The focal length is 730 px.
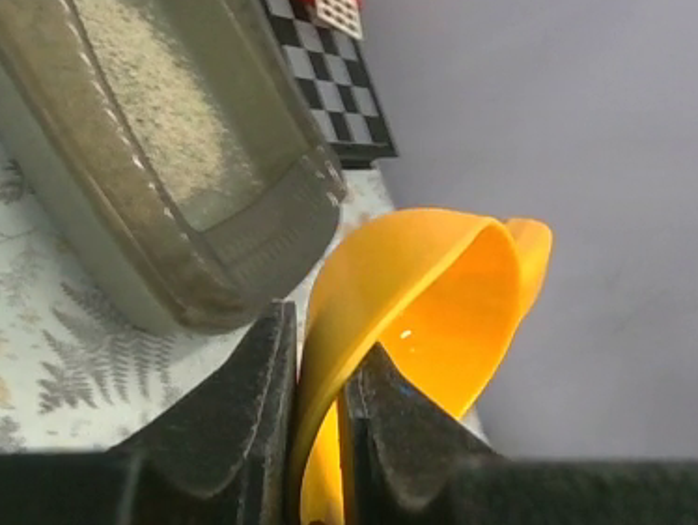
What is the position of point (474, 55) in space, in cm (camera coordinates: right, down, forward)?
(14.7, -24.3, 85.6)

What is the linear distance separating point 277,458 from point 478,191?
80.5cm

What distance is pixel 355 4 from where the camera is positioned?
827 mm

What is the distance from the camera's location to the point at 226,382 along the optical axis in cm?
10.2

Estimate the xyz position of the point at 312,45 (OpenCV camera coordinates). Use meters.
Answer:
(-0.040, -0.235, 0.787)

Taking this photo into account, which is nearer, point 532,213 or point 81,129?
point 81,129

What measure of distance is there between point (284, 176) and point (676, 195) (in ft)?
1.419

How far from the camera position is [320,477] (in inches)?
5.31

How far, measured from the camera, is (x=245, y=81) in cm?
65.3

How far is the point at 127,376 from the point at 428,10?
585mm

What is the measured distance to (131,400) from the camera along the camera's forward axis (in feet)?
1.656

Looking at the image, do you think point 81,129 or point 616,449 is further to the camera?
point 616,449

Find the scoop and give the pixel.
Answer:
[424, 305]

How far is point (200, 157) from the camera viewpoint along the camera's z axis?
0.626 meters

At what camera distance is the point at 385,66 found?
0.914 metres

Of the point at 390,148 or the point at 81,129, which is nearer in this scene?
the point at 81,129

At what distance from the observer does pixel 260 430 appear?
87mm

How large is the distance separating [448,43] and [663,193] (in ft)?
0.974
